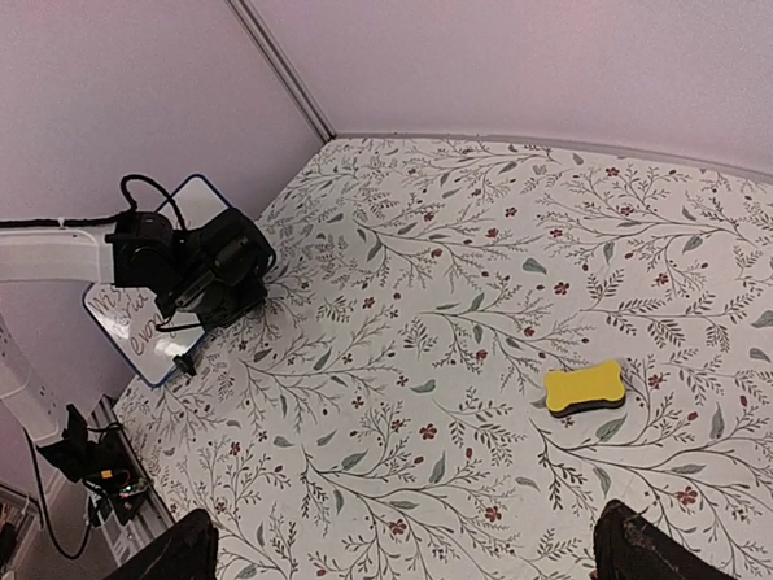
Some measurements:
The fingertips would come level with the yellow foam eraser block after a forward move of 0.223 metres.
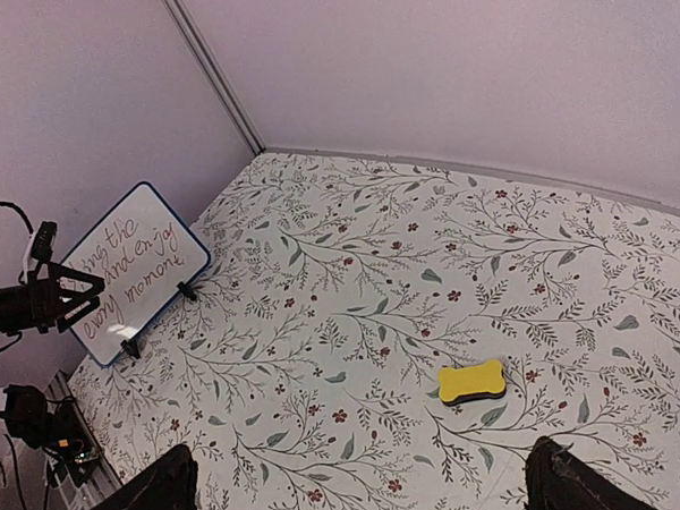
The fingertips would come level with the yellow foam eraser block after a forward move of 0.226 metres.
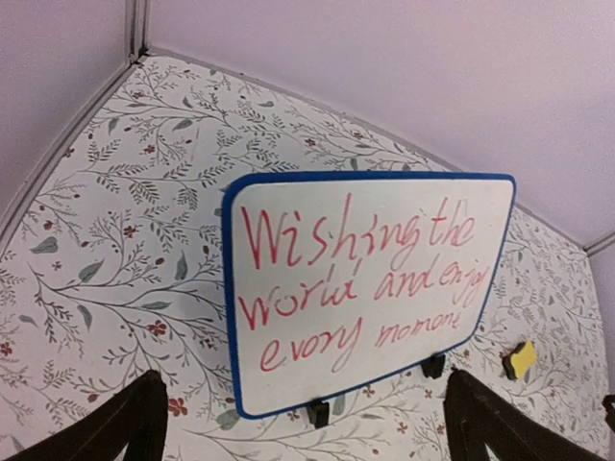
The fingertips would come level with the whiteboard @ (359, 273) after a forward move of 0.141 metres.
